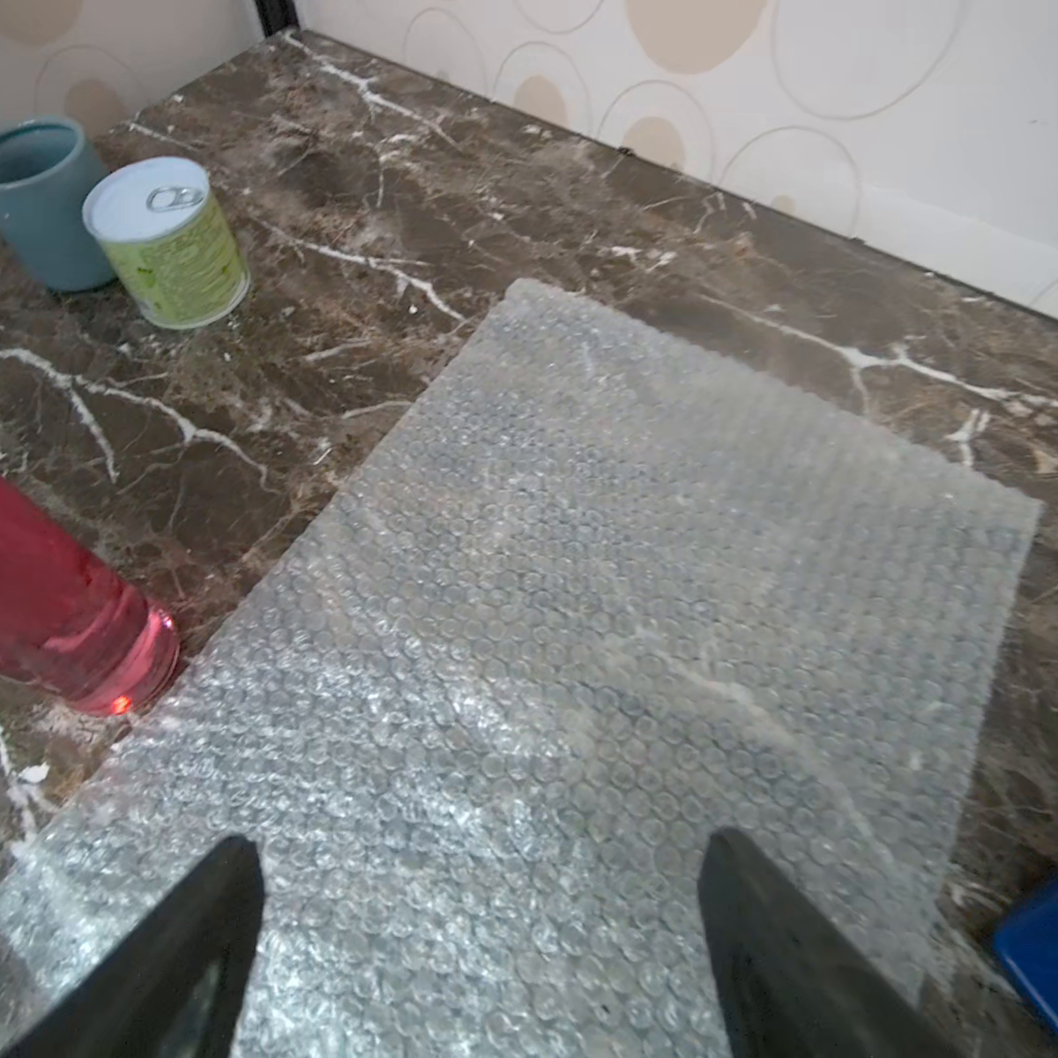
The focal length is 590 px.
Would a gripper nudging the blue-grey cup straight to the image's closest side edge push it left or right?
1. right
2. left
2.
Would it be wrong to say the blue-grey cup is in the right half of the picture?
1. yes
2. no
1.
